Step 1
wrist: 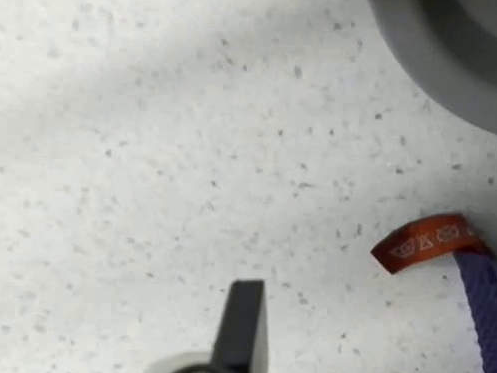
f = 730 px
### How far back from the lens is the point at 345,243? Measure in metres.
0.235 meters

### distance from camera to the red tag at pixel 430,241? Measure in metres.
0.224 meters

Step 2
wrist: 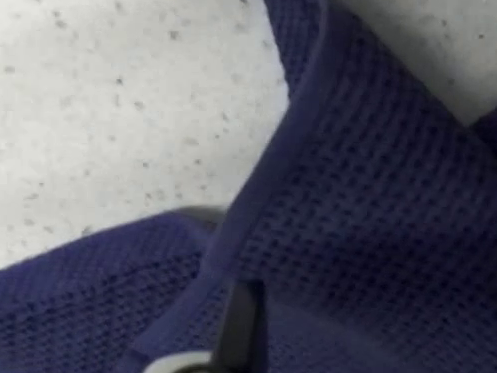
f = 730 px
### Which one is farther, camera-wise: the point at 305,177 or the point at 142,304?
the point at 142,304

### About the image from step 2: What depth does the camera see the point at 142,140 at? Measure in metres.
0.219 meters

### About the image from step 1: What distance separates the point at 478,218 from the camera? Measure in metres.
0.225 meters

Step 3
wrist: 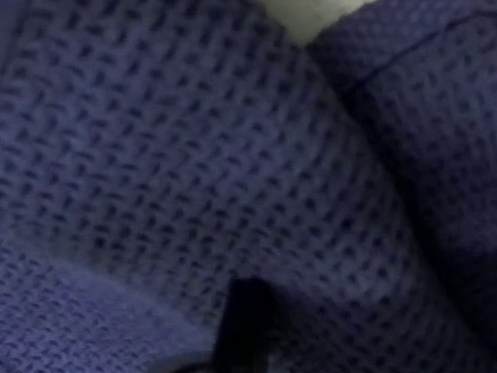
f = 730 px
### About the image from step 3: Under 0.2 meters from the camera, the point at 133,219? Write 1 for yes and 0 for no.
1

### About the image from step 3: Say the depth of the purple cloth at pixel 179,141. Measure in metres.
0.134 meters

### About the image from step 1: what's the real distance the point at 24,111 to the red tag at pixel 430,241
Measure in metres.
0.128 meters

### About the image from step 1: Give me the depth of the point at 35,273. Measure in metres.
0.254 meters

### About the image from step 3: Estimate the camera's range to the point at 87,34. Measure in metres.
0.128 meters

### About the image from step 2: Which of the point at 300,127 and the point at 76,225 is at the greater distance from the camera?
the point at 76,225

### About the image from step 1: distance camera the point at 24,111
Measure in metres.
0.224 meters

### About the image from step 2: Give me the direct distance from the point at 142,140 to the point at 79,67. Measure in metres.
0.027 meters

